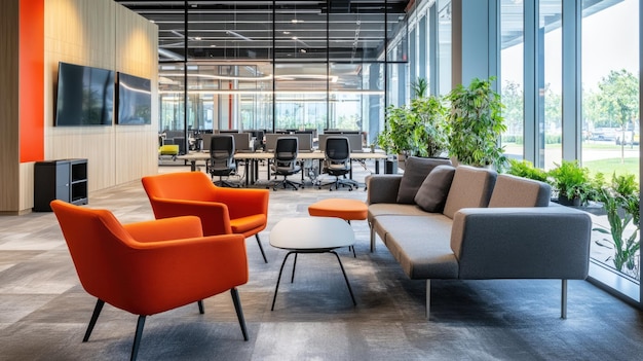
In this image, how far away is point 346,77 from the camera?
49.0 ft

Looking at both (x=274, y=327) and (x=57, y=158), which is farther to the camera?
(x=57, y=158)

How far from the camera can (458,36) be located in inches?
312

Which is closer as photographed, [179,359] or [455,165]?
[179,359]

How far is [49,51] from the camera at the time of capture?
26.1 feet

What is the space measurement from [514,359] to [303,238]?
1594 mm

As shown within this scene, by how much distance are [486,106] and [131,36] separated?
7944 millimetres

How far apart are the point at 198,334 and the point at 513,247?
1.85m

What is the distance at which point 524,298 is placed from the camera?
3637 millimetres

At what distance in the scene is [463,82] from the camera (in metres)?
7.75

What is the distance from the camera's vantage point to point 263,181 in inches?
475

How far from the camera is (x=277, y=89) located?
47.9 ft

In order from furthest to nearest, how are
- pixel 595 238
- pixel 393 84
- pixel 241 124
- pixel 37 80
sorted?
1. pixel 241 124
2. pixel 393 84
3. pixel 37 80
4. pixel 595 238

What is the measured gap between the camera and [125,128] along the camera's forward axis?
35.4 ft

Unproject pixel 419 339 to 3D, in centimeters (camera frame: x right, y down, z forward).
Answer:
(53, 85, 290)

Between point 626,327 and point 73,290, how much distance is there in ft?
11.8

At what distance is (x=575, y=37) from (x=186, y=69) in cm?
1143

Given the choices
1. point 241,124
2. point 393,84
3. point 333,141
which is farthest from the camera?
point 241,124

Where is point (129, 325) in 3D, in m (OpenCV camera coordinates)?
(-1.12, 0.85, 3.17)

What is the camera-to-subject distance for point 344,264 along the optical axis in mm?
4637

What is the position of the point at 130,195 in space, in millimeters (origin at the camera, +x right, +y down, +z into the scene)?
(-3343, 270, 9492)

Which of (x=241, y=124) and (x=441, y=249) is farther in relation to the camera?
(x=241, y=124)

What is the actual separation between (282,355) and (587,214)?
6.31 feet
